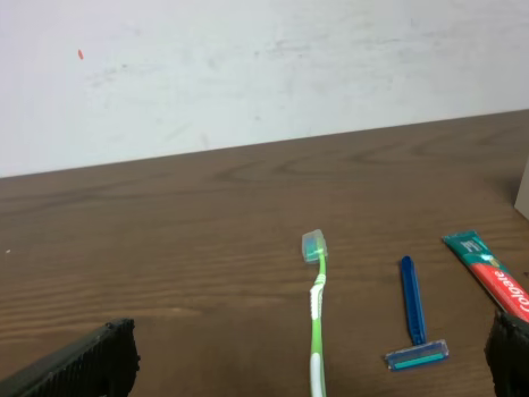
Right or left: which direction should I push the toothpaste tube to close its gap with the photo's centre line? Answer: left
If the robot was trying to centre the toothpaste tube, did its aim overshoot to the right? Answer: no
